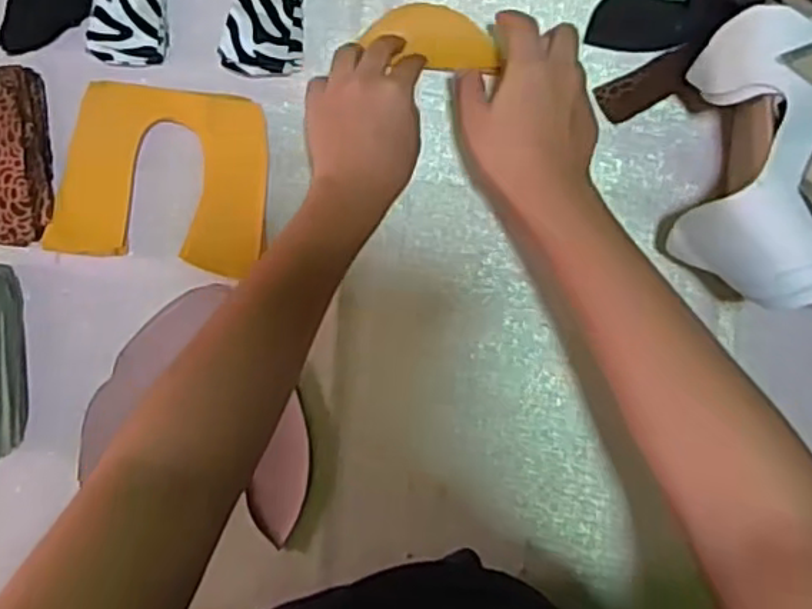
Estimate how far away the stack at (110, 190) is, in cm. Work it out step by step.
Edge pixels: (59, 183), (266, 214)
True span ≈ 15.1 cm
Span in pixels = √((266 - 59)² + (214 - 183)²) = 209 px
Focal length ≈ 820 px
Depth = focal length · true span / span in pixels = 820 · 15.1 / 209 = 59.2 cm
